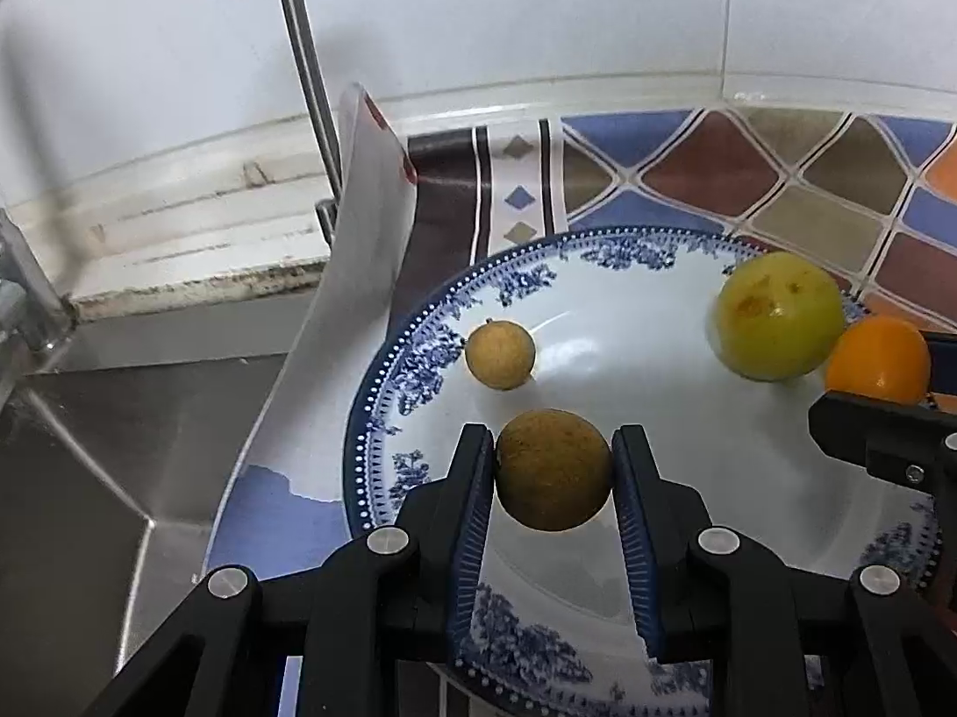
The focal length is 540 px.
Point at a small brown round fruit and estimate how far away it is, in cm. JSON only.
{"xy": [499, 355], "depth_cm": 19.4}
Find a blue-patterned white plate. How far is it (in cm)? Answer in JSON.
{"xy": [427, 366], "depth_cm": 20.5}
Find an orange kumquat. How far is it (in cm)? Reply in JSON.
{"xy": [879, 359], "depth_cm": 12.6}
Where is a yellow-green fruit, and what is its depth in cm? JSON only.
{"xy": [778, 315], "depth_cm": 17.1}
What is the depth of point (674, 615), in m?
0.066
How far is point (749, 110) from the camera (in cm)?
30.2
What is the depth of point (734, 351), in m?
0.184
